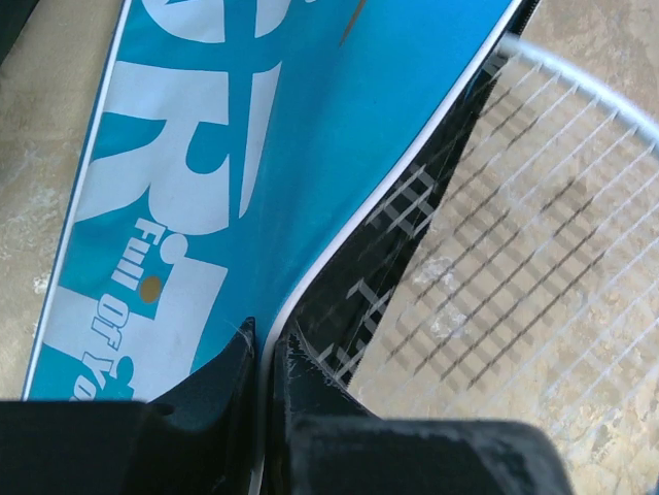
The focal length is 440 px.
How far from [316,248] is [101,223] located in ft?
0.50

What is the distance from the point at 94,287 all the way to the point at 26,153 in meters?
0.08

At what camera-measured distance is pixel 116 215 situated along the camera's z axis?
0.740 ft

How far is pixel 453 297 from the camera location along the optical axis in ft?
1.01

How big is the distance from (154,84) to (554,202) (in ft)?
0.92

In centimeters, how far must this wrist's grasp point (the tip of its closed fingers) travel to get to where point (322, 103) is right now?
7.9

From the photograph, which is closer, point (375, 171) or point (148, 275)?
point (375, 171)

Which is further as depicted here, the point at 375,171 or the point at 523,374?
the point at 523,374

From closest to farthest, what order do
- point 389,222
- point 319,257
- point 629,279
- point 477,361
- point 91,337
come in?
point 319,257
point 91,337
point 389,222
point 477,361
point 629,279

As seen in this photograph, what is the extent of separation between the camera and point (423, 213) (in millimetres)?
290

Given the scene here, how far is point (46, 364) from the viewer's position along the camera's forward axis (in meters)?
0.21

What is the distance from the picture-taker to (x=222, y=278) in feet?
0.73

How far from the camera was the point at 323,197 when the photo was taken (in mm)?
137

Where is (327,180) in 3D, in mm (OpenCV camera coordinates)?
(-1, -21, 140)

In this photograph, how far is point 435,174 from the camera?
0.29 meters

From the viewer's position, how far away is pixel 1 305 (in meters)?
0.22

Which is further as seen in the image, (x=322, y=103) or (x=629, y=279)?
(x=629, y=279)

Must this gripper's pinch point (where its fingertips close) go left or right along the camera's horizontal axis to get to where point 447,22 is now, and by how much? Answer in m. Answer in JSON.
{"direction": "right", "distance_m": 0.057}

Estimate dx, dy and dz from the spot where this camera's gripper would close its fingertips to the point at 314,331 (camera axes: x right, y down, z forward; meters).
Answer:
(0.009, 0.022, 0.107)

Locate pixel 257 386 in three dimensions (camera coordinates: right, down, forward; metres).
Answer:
(-0.016, 0.031, 0.097)

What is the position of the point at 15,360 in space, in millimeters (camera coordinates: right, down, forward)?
(-165, 59, 218)

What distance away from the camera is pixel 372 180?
133mm

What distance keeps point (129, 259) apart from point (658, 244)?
394mm

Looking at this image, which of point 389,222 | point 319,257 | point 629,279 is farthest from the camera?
point 629,279

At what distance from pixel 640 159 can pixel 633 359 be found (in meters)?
0.16

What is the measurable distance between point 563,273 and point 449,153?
0.13 metres

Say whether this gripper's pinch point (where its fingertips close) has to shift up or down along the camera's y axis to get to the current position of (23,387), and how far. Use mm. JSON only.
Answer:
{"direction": "down", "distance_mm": 46}
